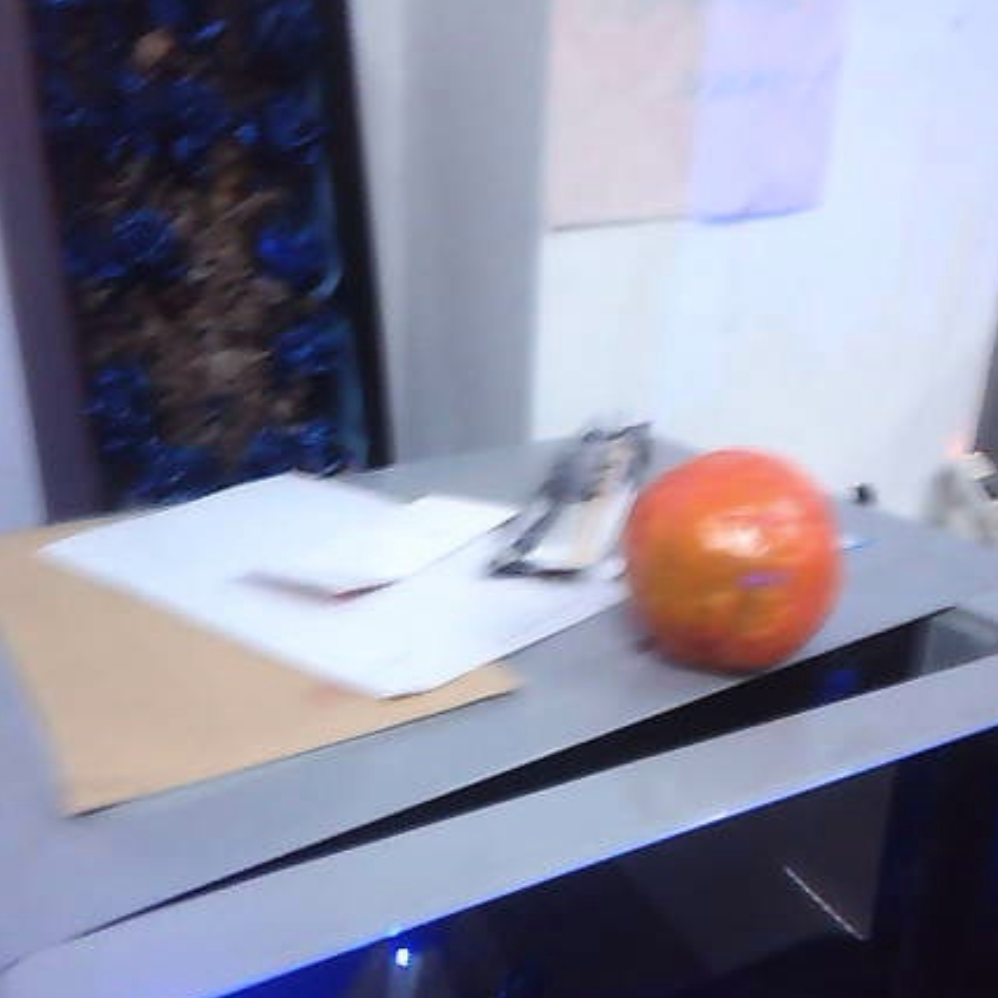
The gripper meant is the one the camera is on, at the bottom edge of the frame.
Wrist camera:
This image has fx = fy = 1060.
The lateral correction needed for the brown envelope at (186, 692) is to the left.
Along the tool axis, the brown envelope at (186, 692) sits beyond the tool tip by 21 centimeters.
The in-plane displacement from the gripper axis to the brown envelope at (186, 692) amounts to 10 centimeters left and 13 centimeters down.
